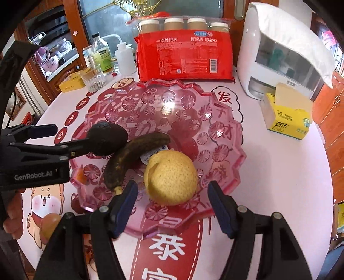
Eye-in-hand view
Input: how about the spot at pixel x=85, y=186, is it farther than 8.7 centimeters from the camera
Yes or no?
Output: yes
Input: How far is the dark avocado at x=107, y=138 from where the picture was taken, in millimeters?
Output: Estimated at 179 millimeters.
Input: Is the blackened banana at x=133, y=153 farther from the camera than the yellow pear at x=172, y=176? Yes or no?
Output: yes
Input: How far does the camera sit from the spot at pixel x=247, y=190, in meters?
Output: The camera is 0.193 meters from the spot at pixel x=247, y=190.
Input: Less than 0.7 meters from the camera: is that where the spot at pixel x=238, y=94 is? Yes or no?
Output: yes
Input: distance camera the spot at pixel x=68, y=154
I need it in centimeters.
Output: 9.5 centimeters or so.
